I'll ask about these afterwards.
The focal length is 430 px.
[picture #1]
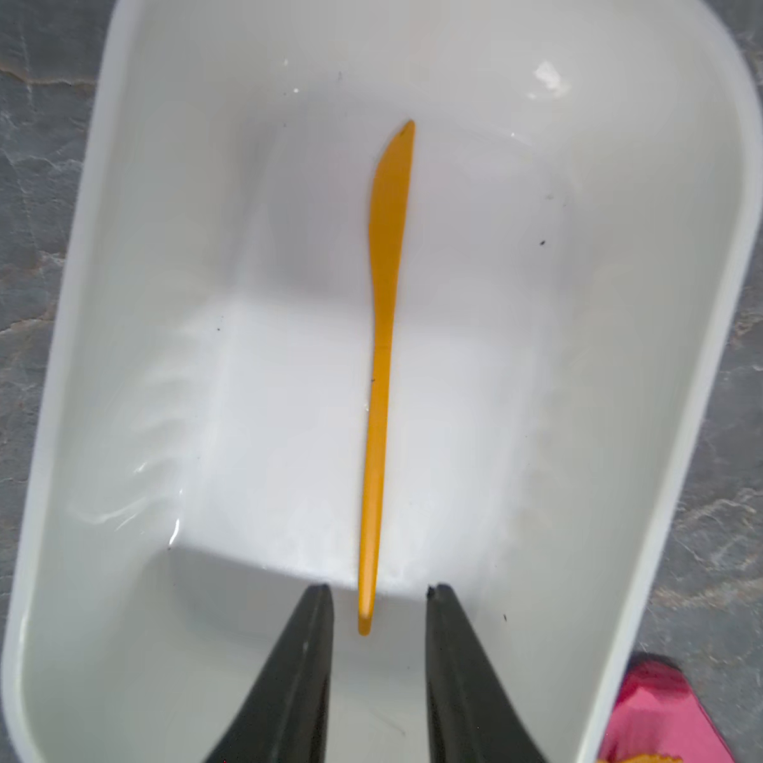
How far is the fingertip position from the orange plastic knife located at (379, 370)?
0.092 metres.
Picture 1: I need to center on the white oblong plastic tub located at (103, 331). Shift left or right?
Left.
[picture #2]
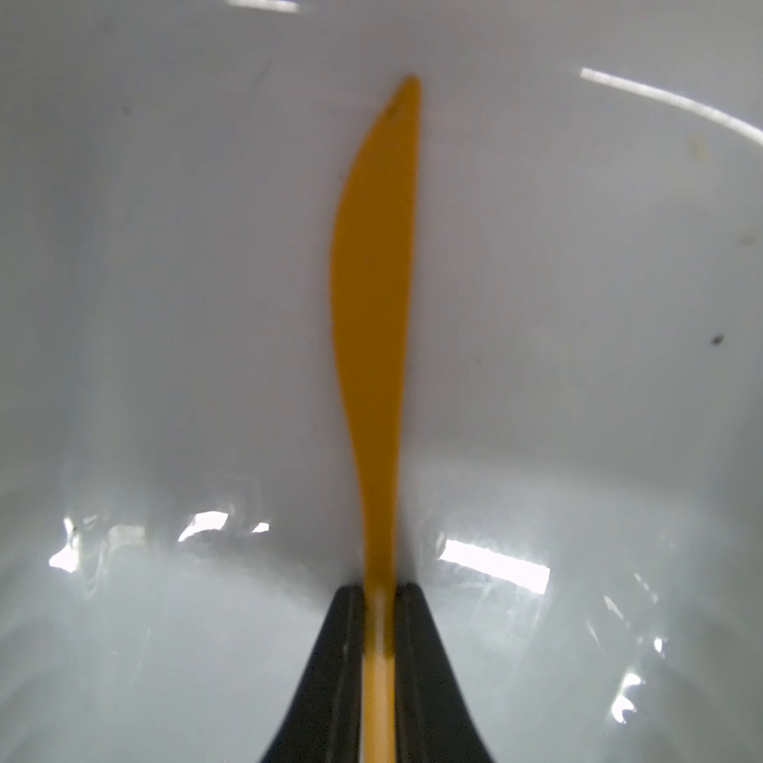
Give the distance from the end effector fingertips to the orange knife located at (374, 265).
0.071 metres.
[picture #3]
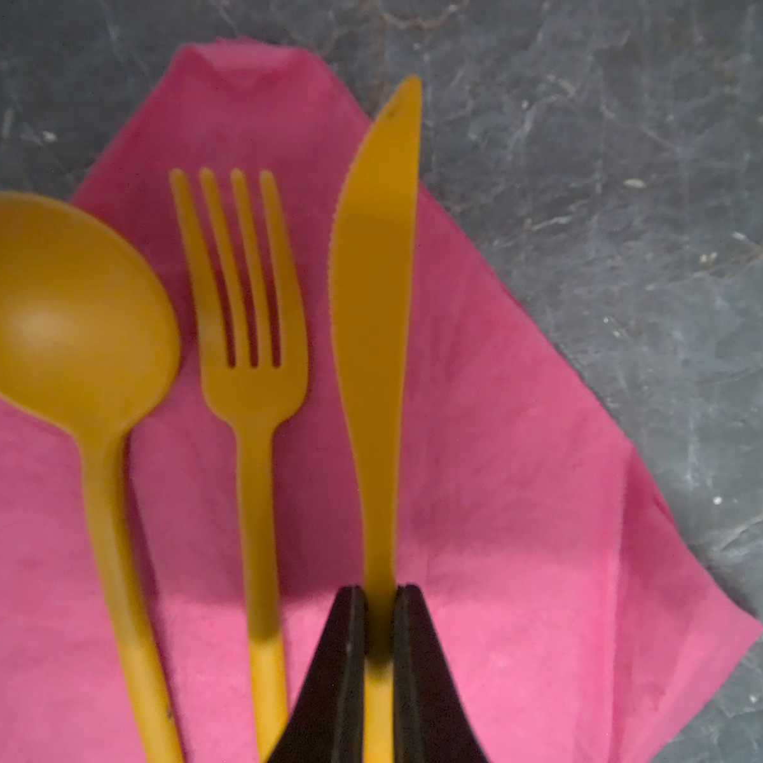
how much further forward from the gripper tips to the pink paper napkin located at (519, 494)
0.017 metres.
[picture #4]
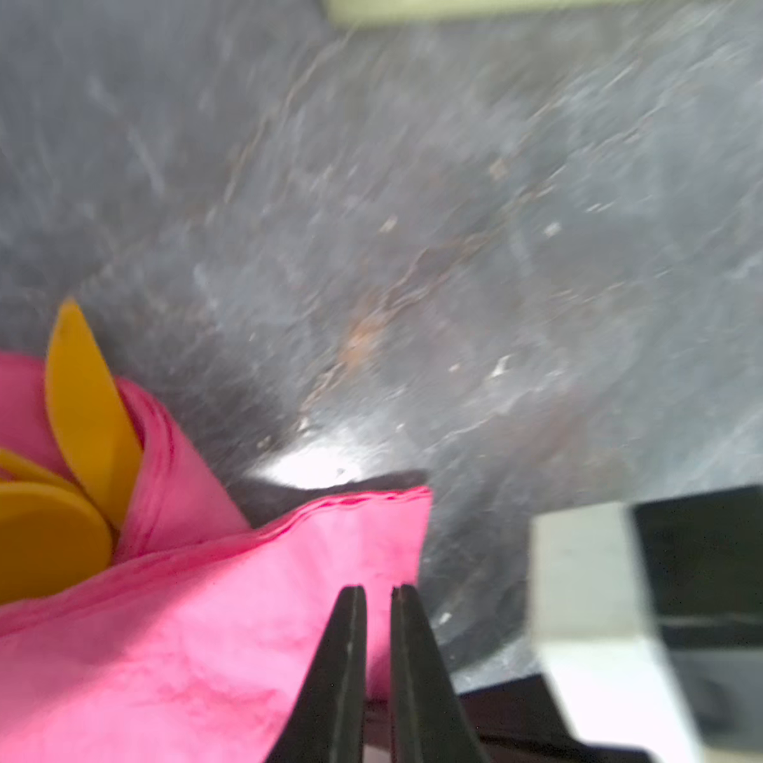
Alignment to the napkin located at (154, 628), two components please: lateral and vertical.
Left: 0.049 metres, down: 0.004 metres.
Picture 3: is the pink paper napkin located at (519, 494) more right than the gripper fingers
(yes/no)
Yes.
